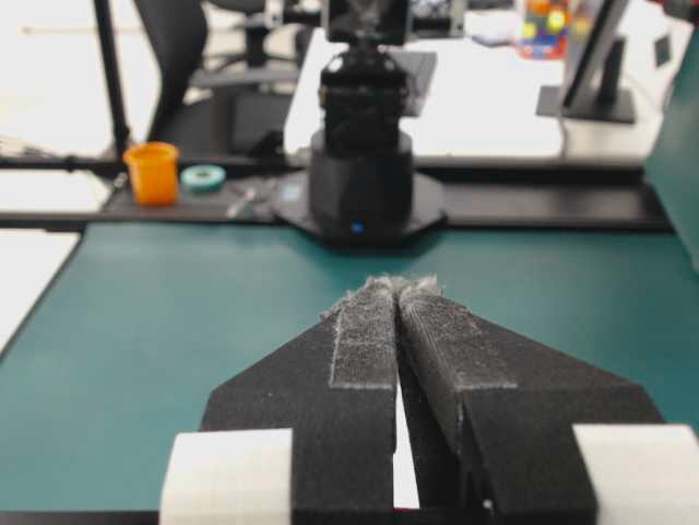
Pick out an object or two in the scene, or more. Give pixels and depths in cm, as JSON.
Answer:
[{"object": "orange cup", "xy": [152, 172], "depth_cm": 85.6}]

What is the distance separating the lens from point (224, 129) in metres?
1.56

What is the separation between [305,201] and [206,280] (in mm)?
174

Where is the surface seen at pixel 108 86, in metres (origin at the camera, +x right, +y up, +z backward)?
(-0.301, 0.237, -0.903)

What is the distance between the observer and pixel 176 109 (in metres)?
1.70

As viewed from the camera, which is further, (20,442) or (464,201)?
(464,201)

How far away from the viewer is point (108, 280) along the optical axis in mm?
715

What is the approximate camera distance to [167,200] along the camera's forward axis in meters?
0.88

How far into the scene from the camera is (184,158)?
96.8 cm

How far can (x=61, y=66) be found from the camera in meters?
2.90

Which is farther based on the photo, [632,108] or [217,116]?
[217,116]

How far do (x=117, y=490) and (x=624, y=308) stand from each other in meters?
0.50

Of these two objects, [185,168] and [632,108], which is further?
[632,108]

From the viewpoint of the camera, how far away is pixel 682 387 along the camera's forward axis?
0.60 m

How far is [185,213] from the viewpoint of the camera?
84.0 centimetres

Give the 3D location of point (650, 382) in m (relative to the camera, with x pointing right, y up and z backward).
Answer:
(0.259, -0.093, -0.603)

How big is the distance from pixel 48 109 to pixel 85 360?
2.13 metres

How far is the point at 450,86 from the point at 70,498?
40.94 inches
